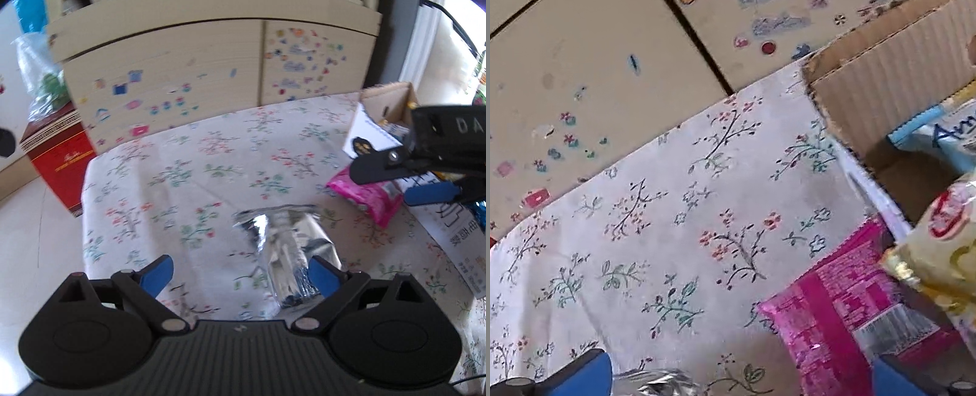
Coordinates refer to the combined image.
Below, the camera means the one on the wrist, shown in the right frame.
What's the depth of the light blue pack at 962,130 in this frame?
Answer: About 18.8cm
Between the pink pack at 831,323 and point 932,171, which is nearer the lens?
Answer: The pink pack at 831,323
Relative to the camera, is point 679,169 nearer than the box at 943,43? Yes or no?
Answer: No
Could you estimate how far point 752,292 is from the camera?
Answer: About 24.2cm
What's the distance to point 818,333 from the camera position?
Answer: About 18.1cm
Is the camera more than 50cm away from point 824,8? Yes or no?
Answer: No
